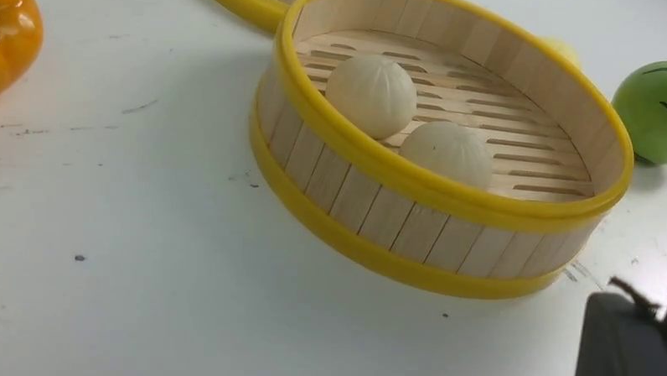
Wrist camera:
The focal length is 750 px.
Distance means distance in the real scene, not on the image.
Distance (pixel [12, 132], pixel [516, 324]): 0.276 m
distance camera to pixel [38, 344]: 0.304 m
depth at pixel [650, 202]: 0.538 m
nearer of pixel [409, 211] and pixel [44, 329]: pixel [44, 329]
